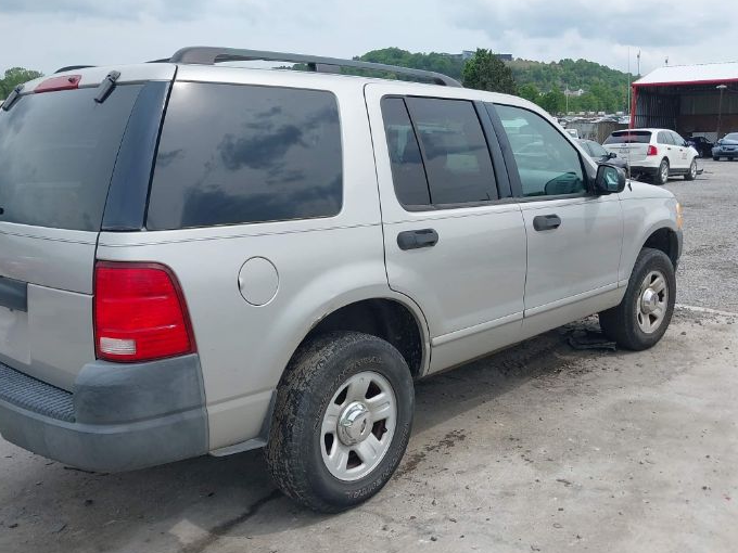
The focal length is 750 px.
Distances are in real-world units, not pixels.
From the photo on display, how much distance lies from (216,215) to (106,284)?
0.48m

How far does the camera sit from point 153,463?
282 centimetres

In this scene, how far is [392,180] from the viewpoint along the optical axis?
359 cm

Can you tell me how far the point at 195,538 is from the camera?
10.7ft

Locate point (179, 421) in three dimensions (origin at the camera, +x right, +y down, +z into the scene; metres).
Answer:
(-0.71, 0.54, 2.81)

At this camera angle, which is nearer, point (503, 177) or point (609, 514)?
point (609, 514)

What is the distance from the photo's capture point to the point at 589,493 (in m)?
3.56

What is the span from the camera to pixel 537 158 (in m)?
4.65

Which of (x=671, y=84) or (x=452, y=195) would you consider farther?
(x=671, y=84)

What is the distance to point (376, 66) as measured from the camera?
4.12 m

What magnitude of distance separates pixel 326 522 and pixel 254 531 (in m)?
0.32

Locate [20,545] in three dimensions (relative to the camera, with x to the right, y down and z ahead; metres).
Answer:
(-1.50, 1.16, 3.22)

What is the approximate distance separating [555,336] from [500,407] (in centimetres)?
164

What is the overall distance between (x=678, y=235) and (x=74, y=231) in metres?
4.73

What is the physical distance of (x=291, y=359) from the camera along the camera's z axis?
3.24 meters

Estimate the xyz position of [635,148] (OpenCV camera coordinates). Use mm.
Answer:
(7861, -3794, 22361)

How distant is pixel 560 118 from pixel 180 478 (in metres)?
57.9

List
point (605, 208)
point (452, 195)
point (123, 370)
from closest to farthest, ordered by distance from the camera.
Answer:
point (123, 370)
point (452, 195)
point (605, 208)

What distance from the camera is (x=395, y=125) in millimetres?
3725

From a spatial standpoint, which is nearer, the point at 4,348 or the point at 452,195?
the point at 4,348

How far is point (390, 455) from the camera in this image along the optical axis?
3.58 metres

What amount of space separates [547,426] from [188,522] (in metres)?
2.11

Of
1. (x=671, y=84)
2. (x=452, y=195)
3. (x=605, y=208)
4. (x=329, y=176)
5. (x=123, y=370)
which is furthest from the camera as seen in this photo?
(x=671, y=84)
